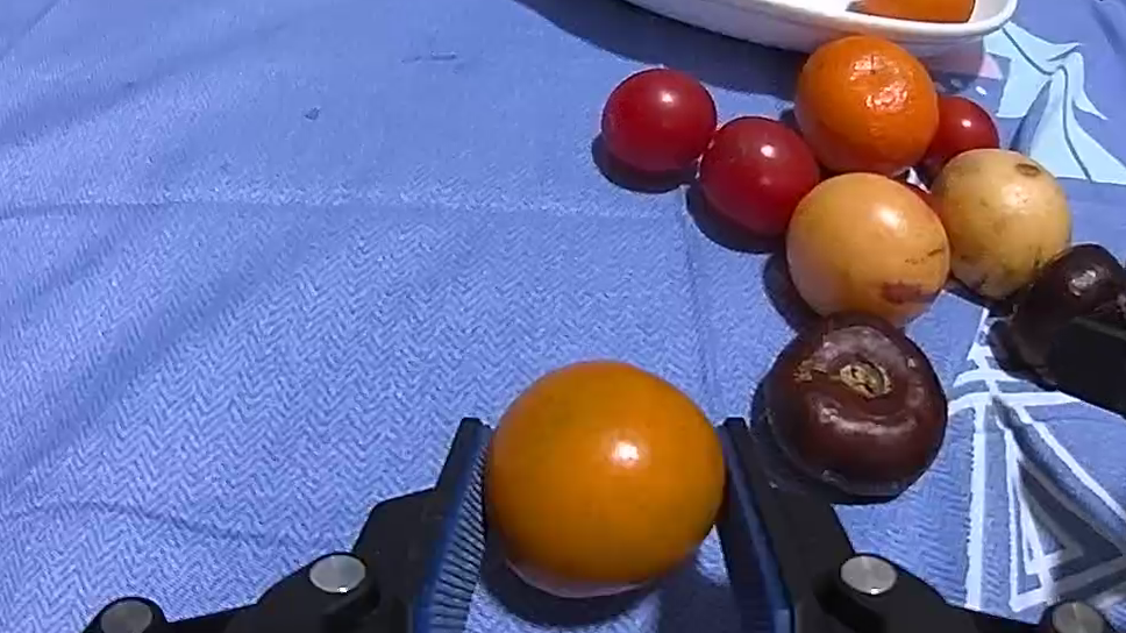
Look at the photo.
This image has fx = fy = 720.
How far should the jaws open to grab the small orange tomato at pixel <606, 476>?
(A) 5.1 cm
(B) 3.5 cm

B

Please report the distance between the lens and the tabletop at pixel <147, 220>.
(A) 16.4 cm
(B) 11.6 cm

A

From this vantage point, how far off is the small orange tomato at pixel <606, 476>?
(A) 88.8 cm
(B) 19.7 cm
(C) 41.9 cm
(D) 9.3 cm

D

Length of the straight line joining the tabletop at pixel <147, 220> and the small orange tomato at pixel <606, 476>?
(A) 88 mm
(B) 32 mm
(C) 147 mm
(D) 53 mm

C

